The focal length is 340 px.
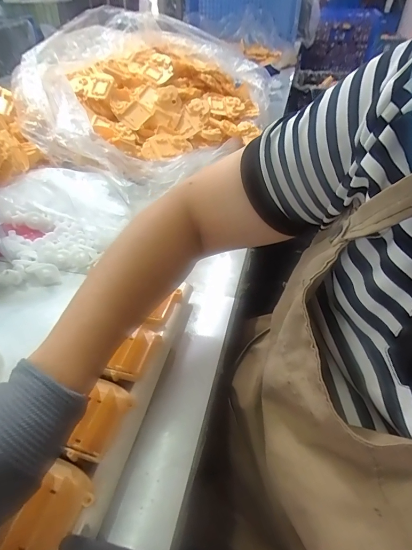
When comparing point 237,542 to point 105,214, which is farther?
point 105,214

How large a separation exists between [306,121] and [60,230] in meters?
0.40

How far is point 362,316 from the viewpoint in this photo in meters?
0.23

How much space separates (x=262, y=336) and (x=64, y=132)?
1.594ft

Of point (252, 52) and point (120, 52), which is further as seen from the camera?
point (252, 52)

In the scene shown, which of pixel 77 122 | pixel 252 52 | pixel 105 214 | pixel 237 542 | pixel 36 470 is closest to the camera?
pixel 36 470

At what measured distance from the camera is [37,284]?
1.495ft

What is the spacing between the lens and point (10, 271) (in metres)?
0.46

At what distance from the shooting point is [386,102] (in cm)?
20.2

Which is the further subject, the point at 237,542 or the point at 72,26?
the point at 72,26

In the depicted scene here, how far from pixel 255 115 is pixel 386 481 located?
0.91 metres

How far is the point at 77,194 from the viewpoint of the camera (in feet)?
1.77

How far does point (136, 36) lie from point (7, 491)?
1027 mm

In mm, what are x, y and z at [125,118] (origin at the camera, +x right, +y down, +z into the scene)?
(-180, -349, 773)

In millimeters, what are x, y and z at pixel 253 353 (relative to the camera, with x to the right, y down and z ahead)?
(60, 101, 431)

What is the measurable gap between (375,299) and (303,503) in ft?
0.48

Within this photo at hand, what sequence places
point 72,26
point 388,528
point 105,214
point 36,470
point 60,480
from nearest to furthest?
point 388,528, point 36,470, point 60,480, point 105,214, point 72,26

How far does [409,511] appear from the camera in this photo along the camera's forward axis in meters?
0.17

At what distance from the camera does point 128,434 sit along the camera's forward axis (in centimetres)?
28.2

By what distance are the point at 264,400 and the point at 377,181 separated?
0.20 metres

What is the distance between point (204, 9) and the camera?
6.012 ft

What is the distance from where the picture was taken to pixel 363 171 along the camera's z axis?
0.22 metres

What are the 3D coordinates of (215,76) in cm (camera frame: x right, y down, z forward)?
(2.7, -55.9, 98.2)
